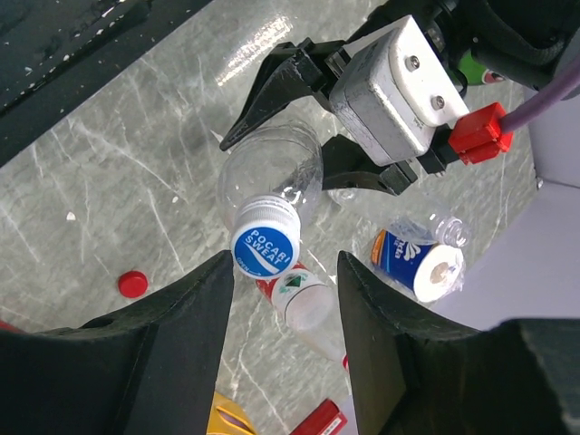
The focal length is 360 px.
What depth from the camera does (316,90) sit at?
18.3 cm

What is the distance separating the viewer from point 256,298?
526 millimetres

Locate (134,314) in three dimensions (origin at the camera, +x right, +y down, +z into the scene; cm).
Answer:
(-3.8, 2.3, 8.2)

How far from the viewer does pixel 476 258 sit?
2.604 ft

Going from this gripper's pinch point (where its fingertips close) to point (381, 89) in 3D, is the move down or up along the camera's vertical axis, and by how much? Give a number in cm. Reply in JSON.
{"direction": "up", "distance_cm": 6.5}

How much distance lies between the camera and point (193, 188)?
1.383 feet

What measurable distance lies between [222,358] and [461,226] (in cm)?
38.7

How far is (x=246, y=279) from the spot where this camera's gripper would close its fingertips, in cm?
36.9

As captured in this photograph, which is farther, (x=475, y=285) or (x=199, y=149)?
(x=475, y=285)

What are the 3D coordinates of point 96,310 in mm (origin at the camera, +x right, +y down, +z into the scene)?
(-236, 112, 416)

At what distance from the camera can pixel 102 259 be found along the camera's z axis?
0.40 meters

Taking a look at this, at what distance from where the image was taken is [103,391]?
0.06m

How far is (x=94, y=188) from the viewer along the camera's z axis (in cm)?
37.0

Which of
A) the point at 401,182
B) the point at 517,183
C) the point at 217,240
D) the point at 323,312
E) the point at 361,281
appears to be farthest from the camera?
the point at 517,183

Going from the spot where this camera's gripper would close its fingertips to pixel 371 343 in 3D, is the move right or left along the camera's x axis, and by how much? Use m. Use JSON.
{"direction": "right", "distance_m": 0.021}

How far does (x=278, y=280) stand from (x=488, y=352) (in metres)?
0.39

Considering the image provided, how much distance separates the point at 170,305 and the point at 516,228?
90.1 centimetres

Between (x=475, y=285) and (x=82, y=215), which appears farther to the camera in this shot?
(x=475, y=285)

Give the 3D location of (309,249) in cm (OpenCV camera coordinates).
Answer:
(1.9, 5.2, 54.3)

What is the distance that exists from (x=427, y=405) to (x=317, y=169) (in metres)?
0.16

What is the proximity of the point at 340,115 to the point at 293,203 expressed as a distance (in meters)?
0.05

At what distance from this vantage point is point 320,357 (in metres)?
0.65

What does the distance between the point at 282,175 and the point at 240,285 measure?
35.1 cm

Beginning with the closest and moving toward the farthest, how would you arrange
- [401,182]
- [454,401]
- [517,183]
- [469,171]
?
[454,401] → [401,182] → [469,171] → [517,183]

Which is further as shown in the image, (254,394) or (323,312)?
(254,394)

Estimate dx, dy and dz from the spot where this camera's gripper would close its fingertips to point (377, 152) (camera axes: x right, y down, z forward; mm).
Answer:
(40, -45, 3)

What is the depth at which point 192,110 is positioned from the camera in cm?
39.0
